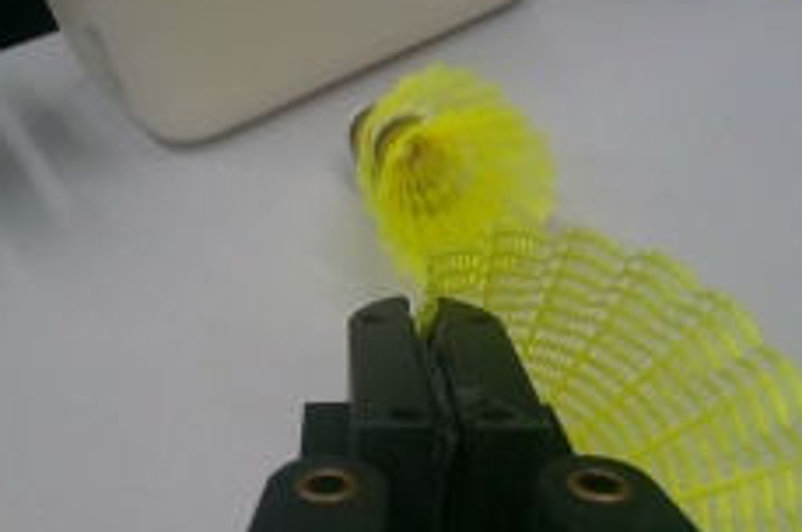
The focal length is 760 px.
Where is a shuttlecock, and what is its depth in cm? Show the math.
Position in the image: (453, 152)
Endpoints: (365, 201), (529, 123)
Apparent size = √((529 − 365)² + (201 − 123)²) = 182 px
Real size ≈ 6.4 cm
Depth = focal length × real size / apparent size = 760 × 6.4 / 182 = 26.7 cm
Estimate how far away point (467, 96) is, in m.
0.269
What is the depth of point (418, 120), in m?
0.273
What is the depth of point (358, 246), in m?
0.294
